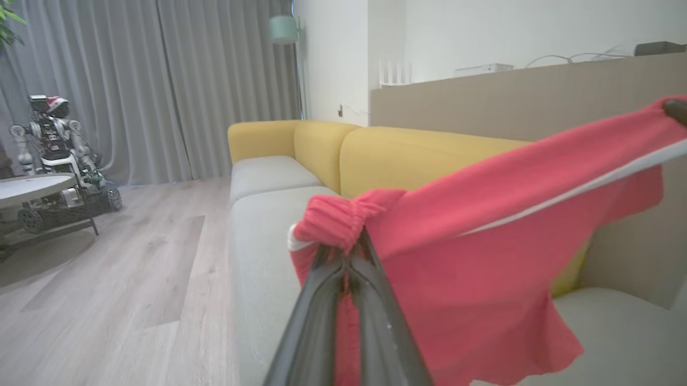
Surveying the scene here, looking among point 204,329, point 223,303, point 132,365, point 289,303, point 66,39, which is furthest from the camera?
point 66,39

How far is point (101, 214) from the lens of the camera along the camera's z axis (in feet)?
7.079

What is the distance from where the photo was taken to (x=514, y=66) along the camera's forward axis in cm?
105.2

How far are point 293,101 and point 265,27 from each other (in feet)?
2.889

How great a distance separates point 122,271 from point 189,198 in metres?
1.283

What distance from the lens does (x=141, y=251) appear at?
1578mm

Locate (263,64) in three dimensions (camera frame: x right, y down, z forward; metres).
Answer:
(-0.986, -1.724, 3.189)

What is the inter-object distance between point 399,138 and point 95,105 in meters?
3.416

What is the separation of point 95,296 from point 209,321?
652 millimetres

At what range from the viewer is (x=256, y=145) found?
2.559 meters

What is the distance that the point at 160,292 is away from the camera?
3.959ft

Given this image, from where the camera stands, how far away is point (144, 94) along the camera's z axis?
111.51 inches

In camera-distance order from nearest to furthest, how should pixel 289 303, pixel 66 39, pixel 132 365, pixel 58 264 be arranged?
pixel 289 303
pixel 132 365
pixel 58 264
pixel 66 39

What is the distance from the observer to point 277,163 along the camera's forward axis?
7.209 ft

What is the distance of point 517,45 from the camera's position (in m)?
1.029

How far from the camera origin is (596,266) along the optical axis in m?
0.687

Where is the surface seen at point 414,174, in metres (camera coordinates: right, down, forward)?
(0.244, -0.104, 0.905)

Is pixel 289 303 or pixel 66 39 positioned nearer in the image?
pixel 289 303

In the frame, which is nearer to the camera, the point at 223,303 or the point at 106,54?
the point at 223,303

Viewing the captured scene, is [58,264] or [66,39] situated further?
[66,39]

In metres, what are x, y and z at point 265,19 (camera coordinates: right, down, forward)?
(-0.923, -2.204, 3.055)

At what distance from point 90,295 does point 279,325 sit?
125.7cm

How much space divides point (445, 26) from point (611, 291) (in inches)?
54.25
